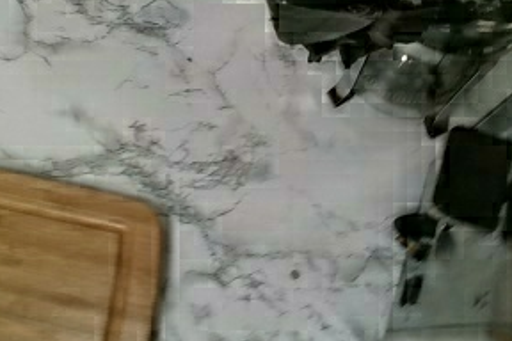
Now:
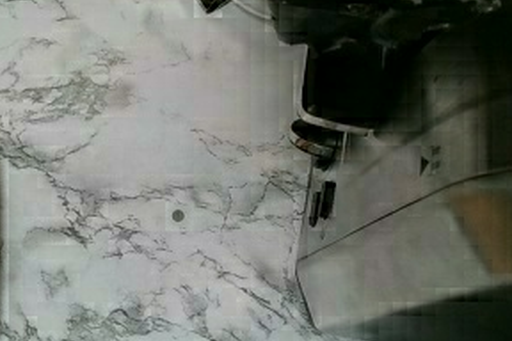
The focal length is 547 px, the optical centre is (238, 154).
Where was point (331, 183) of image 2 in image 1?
[420, 278]
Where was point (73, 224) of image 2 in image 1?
[217, 271]
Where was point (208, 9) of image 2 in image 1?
[336, 105]
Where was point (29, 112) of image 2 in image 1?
[193, 180]
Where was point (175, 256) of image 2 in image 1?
[289, 307]
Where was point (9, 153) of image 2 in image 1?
[177, 211]
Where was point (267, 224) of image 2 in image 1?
[365, 291]
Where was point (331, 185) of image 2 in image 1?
[419, 279]
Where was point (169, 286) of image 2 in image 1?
[283, 330]
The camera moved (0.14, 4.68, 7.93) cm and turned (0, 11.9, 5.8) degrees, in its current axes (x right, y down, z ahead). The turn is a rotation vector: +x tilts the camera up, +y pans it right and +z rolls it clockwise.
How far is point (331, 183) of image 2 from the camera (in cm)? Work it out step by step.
Match in image 1: (420, 278)
Lens distortion: small
Without the rotation = (420, 278) rotated by (0, -11.9, -5.8) degrees = (311, 260)
Shift in y = 260 − 183 = 77 px
Pixels from centre = 260 − 154 = 106 px
Depth = (focal length × move down − pixels from centre × move ahead) / shift = (547 × 4.68 − 106 × 7.93) / 77 = (2559.96 − 840.58) / 77 = 1719.38 / 77 = 22.3 cm
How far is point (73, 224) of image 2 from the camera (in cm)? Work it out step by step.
Match in image 1: (217, 271)
Lens distortion: small
Without the rotation = (217, 271) rotated by (0, -11.9, -5.8) degrees = (113, 282)
Shift in y = 282 − 224 = 58 px
Pixels from centre = 282 − 154 = 128 px
Depth = (focal length × move down − pixels from centre × move ahead) / shift = (547 × 4.68 − 128 × 7.93) / 58 = (2559.96 − 1015.04) / 58 = 1544.92 / 58 = 26.6 cm
